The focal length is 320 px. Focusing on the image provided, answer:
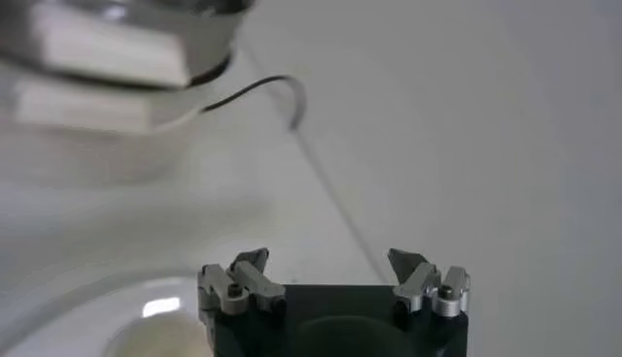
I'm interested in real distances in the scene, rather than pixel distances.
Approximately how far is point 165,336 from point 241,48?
0.57 metres

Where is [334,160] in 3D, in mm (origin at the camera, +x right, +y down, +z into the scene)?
(35, -38, 568)

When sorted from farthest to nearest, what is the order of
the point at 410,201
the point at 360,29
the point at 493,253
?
the point at 360,29 > the point at 410,201 > the point at 493,253

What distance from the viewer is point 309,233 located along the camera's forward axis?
0.46 meters

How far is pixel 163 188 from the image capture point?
14.82 inches

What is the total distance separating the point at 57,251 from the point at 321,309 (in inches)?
10.50

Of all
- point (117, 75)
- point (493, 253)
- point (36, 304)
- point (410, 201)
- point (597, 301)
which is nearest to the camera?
point (117, 75)

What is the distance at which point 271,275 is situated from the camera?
0.38m

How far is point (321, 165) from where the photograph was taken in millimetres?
567

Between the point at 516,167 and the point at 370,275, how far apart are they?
0.780 feet

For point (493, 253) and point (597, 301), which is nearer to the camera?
point (597, 301)

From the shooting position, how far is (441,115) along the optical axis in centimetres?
42.0

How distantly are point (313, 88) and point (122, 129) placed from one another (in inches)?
15.71

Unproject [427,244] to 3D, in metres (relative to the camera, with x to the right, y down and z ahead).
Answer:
(0.158, 0.088, 0.452)

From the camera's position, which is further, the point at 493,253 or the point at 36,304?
the point at 493,253

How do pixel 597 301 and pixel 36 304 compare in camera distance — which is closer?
pixel 36 304

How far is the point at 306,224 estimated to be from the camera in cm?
46.4

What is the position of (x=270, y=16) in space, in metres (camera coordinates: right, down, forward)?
(-0.095, -0.358, 0.693)

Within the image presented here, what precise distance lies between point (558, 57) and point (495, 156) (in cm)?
11.5

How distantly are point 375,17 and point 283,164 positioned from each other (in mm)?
265

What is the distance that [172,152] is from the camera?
415 mm

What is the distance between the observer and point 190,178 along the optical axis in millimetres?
404

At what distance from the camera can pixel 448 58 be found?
40.8 centimetres
